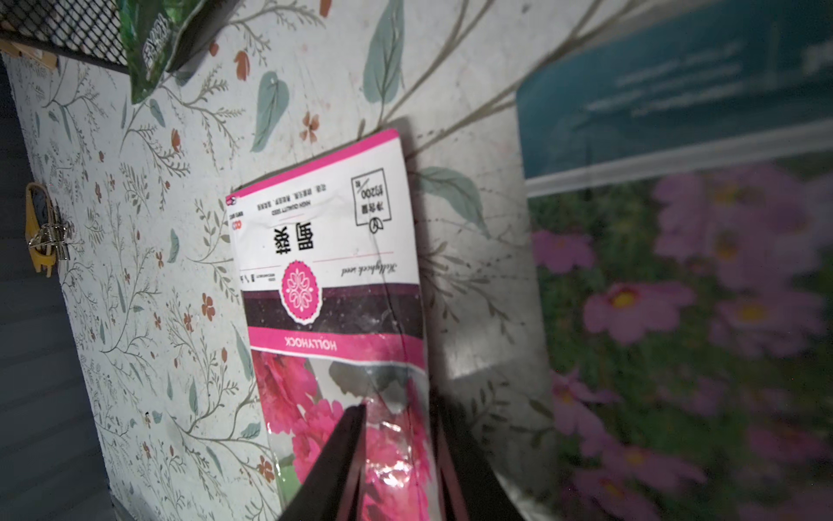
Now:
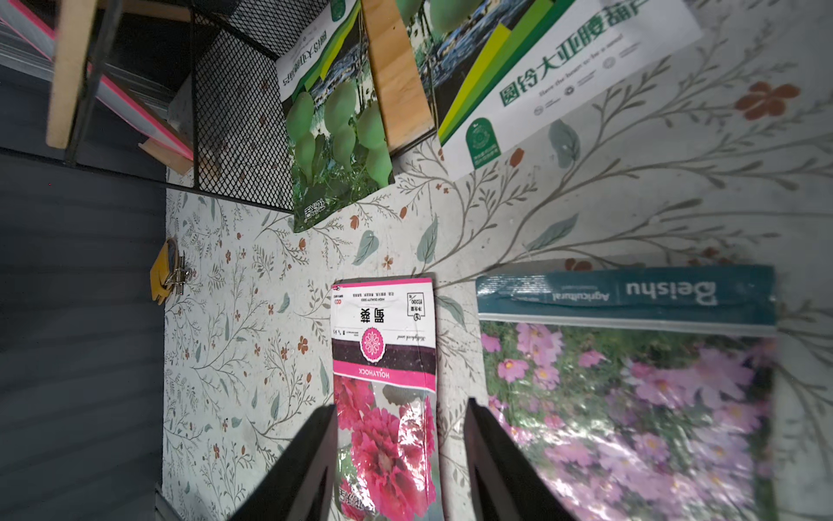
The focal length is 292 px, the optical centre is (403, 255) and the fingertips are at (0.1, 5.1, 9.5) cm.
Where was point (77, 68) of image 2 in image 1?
out of view
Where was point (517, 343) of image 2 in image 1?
[658, 237]
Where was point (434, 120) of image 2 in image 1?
out of view
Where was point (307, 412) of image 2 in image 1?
[231, 404]
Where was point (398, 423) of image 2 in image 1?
[362, 425]
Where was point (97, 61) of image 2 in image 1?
out of view
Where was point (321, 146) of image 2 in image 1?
out of view
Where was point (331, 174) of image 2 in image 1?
out of view
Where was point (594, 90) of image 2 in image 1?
out of view
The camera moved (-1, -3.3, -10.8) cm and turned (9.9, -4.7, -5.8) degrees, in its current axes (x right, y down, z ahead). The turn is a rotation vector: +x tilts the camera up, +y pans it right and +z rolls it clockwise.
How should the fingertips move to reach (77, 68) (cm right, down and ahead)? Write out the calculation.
Same point in image 1: out of view, so can't triangulate
Depth ≈ 12.7 cm
Right of the camera ≈ -14.3 cm
Down from the camera ≈ -7.6 cm
From the fingertips = (right, down, depth) − fingertips = (-14.3, -7.6, 12.7) − (0.1, 5.1, 9.5) = (-14.4, -12.7, 3.2) cm
Would the fingertips close on that exact spot? no
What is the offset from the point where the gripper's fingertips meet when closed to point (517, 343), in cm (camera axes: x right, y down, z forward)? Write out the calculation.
Same point in image 1: (658, 237)
Lens distortion: small
Without the rotation = (658, 237) rotated by (-9.9, 4.7, 5.8) degrees = (705, 318)
Shift in x = 705 − 517 = 188 px
Pixels from centre = 705 − 403 = 302 px
Depth = (focal length × move right − pixels from centre × move ahead) ÷ shift = (292 × (-1) − 302 × (-10.8)) ÷ 188 = (-292 − (-3261.6)) ÷ 188 = 2969.6 ÷ 188 = 15.8 cm
Right of the camera ≈ 6.2 cm
Down from the camera ≈ 4.4 cm
From the fingertips = (right, down, depth) − fingertips = (6.2, 4.4, 15.8) − (0.1, 5.1, 9.5) = (6.1, -0.7, 6.3) cm
Would the fingertips close on that exact spot? no
